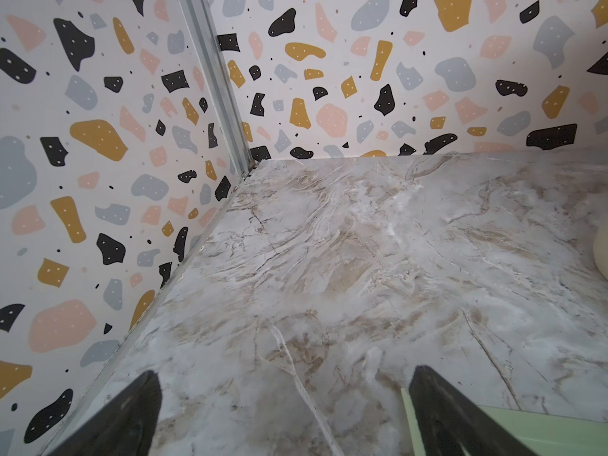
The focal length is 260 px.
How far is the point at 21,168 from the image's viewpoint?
0.759ft

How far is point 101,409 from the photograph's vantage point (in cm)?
22.0

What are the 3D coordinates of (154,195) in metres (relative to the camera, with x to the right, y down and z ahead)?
(-0.226, -0.045, 0.373)

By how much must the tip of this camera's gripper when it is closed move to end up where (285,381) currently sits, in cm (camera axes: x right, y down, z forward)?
(-0.9, 7.1, 12.8)

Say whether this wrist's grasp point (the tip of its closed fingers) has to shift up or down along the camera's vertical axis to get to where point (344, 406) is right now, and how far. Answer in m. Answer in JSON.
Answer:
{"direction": "down", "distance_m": 0.077}

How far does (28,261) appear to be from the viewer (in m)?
0.23

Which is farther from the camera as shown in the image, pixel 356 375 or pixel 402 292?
pixel 402 292

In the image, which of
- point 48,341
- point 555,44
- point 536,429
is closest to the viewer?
point 536,429

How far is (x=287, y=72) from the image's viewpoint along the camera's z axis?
45.9cm

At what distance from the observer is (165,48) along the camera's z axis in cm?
38.4

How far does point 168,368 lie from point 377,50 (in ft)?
1.59

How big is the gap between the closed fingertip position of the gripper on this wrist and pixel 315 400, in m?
0.14

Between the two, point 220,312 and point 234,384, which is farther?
point 220,312

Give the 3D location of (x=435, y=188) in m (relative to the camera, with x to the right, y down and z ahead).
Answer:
(0.185, -0.051, 0.383)

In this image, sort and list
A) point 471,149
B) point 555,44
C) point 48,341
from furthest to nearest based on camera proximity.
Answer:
1. point 471,149
2. point 555,44
3. point 48,341

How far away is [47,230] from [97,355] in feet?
0.51

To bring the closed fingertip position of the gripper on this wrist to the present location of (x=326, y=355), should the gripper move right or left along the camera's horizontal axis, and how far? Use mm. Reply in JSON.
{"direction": "right", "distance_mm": 28}

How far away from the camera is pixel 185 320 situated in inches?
11.01

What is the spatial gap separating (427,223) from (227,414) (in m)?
0.30

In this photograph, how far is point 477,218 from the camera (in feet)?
1.08

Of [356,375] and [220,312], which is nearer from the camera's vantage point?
[356,375]

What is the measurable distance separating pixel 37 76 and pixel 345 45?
1.287 feet

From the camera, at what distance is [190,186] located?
441 mm

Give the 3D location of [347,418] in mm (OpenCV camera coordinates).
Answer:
(33, 137, 194)

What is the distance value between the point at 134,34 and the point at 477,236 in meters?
0.49

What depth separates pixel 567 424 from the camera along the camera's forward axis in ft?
0.58

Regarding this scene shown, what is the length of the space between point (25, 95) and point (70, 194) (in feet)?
0.30
